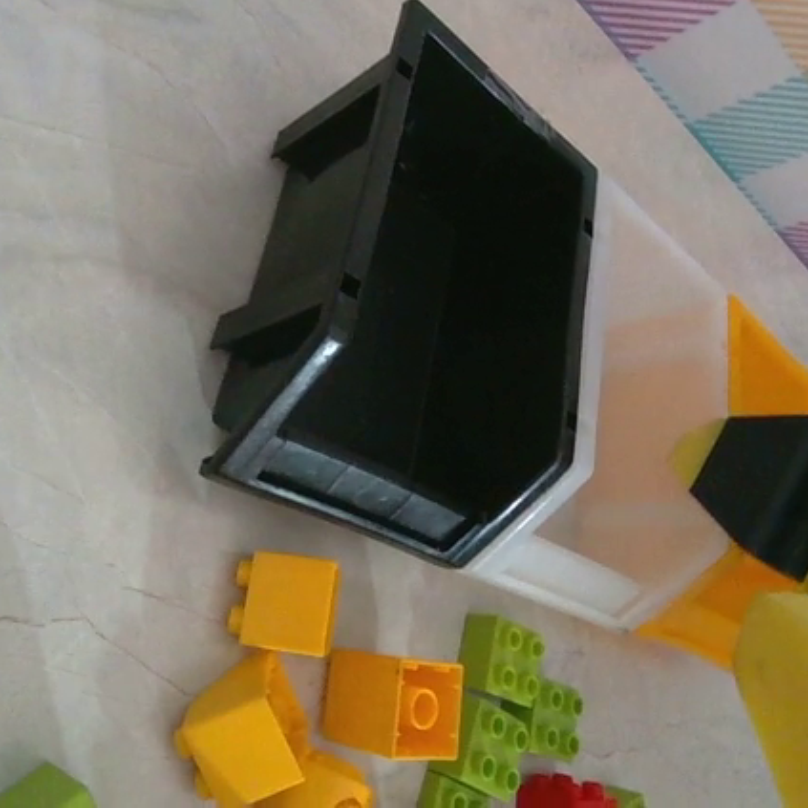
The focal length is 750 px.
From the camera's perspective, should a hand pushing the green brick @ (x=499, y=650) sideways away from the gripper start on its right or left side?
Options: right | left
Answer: left
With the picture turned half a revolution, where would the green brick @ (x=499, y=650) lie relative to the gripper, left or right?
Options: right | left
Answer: left
